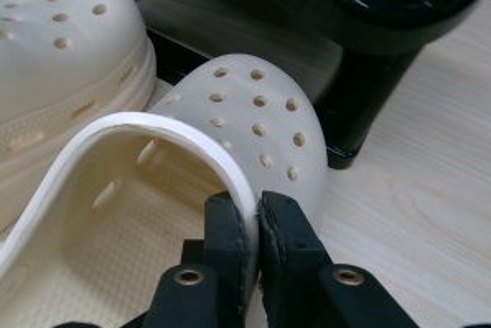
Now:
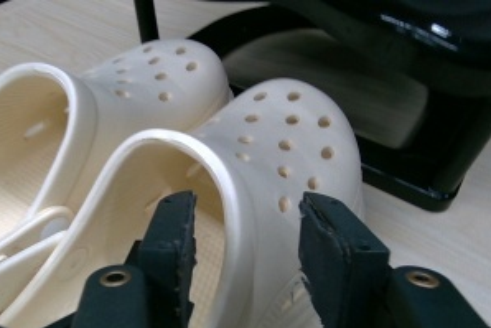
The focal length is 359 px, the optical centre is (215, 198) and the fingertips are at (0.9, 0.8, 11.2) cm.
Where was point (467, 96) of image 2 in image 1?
[368, 53]
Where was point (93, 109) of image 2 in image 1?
out of view
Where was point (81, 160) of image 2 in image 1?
out of view
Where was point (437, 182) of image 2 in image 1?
[343, 140]
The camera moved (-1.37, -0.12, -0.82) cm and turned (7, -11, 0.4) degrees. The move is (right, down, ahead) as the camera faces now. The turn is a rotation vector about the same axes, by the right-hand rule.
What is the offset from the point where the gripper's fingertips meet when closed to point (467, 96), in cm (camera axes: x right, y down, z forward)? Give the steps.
Same point in image 1: (368, 53)
Lens distortion: small
Corrected for the turn = (368, 53) rotated by (-7, 11, -0.4) degrees = (448, 88)
Parallax in x = 448 - 467 = -19 px
Pixels from centre = 448 - 215 = 233 px
Depth = (focal length × move right - pixels from centre × move ahead) / parallax = (359 × (-1.37) - 233 × (-0.82)) / (-19) = (-491.83 - (-191.06)) / (-19) = -300.77 / (-19) = 15.8 cm
Right of the camera ≈ 11.2 cm
Down from the camera ≈ -4.6 cm
From the fingertips = (right, down, depth) - fingertips = (11.2, -4.6, 15.8) - (0.9, 0.8, 11.2) = (10.3, -5.4, 4.6) cm
Would closing now pinch that exact spot? no
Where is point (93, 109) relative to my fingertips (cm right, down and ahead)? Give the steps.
Same point in image 1: out of view, so can't triangulate
Estimated depth ≈ 16.2 cm
Right of the camera = (x - centre x) × depth / focal length = (93 - 215) × 16.2 / 359 = -5.5 cm
Down from the camera = (y - centre y) × depth / focal length = (109 - 198) × 16.2 / 359 = -4.0 cm
From the fingertips = (right, down, depth) - fingertips = (-5.5, -4.0, 16.2) - (0.9, 0.8, 11.2) = (-6.4, -4.8, 5.0) cm
Would closing now pinch that exact spot? no
